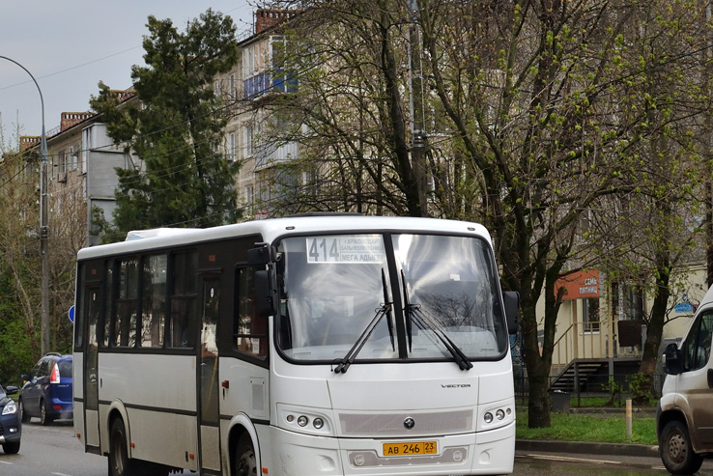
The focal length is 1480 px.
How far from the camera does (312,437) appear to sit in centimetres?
1377

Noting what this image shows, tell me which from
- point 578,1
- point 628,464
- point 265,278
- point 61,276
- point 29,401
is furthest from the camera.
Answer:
point 61,276

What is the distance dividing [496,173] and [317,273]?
37.0ft

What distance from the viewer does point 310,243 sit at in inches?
575

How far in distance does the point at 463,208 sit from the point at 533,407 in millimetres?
3937

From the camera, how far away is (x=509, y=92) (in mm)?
25242

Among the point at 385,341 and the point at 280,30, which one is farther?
the point at 280,30

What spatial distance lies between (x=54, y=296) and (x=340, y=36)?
3670 centimetres

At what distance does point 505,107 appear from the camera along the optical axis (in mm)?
25604

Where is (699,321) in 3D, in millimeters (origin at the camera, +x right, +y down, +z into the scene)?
(4320, 1045, 18709)

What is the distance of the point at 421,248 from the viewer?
14896mm

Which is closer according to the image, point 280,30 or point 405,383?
point 405,383

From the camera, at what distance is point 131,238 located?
61.6 feet

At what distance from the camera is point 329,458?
13795 mm

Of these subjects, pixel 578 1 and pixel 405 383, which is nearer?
pixel 405 383

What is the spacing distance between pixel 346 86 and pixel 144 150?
109 ft

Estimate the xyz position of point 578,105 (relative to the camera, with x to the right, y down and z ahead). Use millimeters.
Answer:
(3602, -2152, 24081)

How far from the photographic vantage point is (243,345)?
1476cm

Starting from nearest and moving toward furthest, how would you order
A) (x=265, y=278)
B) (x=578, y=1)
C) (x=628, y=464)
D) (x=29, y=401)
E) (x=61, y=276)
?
1. (x=265, y=278)
2. (x=628, y=464)
3. (x=578, y=1)
4. (x=29, y=401)
5. (x=61, y=276)

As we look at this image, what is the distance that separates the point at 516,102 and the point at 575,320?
3133cm

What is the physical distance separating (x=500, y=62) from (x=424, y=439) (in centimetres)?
1271

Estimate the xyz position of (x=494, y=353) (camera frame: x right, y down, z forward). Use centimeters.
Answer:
(136, 115, 1468)

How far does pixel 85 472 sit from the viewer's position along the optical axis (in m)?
21.2
